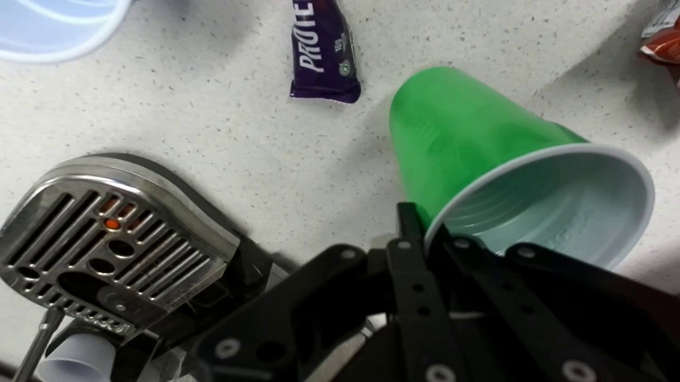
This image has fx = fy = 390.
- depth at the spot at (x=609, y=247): 15.9 centimetres
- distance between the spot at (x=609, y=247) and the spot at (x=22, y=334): 59.3 centimetres
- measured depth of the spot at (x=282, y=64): 25.1 centimetres
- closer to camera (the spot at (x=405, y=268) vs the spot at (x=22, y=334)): the spot at (x=405, y=268)
